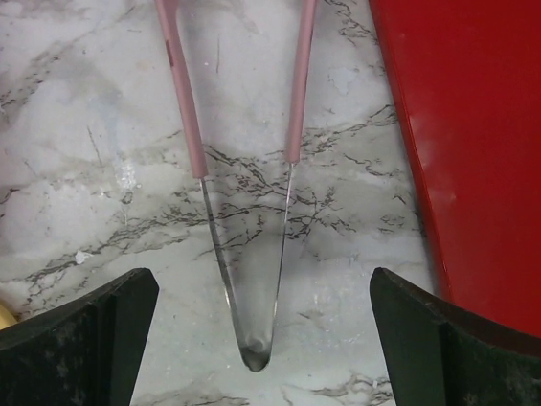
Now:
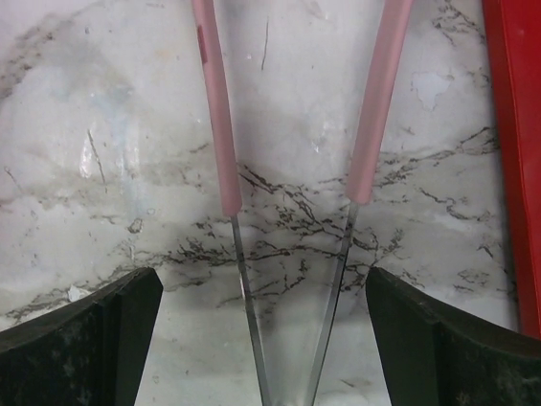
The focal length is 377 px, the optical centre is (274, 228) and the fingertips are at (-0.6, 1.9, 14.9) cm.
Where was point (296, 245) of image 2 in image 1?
[253, 204]
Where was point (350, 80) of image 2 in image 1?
[283, 77]
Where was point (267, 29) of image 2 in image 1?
[218, 43]
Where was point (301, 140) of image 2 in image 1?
[250, 123]
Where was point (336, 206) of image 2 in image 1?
[281, 172]
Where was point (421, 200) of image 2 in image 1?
[345, 163]
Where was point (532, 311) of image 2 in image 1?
[438, 250]
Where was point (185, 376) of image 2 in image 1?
[173, 320]
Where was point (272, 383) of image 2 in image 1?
[243, 320]
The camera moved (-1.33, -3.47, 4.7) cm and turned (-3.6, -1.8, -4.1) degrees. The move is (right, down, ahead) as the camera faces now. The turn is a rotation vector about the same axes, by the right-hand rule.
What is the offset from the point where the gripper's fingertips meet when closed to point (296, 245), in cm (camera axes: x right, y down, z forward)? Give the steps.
In image 1: (253, 204)
Lens distortion: small
With the camera's turn undone = (253, 204) rotated by (3.6, 1.8, 4.1) degrees = (267, 179)
Parallax in y = 179 − 245 = -66 px
Pixels from centre = 179 − 228 = -49 px
Depth = (focal length × move down − pixels from centre × move ahead) ÷ parallax = (377 × (-3.47) − (-49) × 4.7) ÷ (-66) = (-1308.19 − (-230.3)) ÷ (-66) = -1077.89 ÷ (-66) = 16.3 cm
Right of the camera = (x − centre x) × depth ÷ focal length = (296 − 274) × 16.3 ÷ 377 = 1.0 cm
Down from the camera = (y − centre y) × depth ÷ focal length = (245 − 228) × 16.3 ÷ 377 = 0.7 cm
From the fingertips = (right, down, depth) − fingertips = (1.0, 0.7, 16.3) − (-0.6, 1.9, 14.9) = (1.6, -1.2, 1.4) cm
Between the fingers? no
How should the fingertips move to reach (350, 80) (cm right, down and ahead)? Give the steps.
In image 1: (283, 77)
Lens distortion: small
With the camera's turn undone = (283, 77) rotated by (3.6, 1.8, 4.1) degrees = (307, 50)
Parallax in x = 307 − 350 = -43 px
Pixels from centre = 307 − 274 = 33 px
Depth = (focal length × move right − pixels from centre × move ahead) ÷ parallax = (377 × (-1.33) − 33 × 4.7) ÷ (-43) = (-501.41 − 155.1) ÷ (-43) = -656.51 ÷ (-43) = 15.3 cm
Right of the camera = (x − centre x) × depth ÷ focal length = (350 − 274) × 15.3 ÷ 377 = 3.1 cm
Down from the camera = (y − centre y) × depth ÷ focal length = (80 − 228) × 15.3 ÷ 377 = -6.0 cm
From the fingertips = (right, down, depth) − fingertips = (3.1, -6.0, 15.3) − (-0.6, 1.9, 14.9) = (3.7, -7.9, 0.4) cm
Between the fingers? no
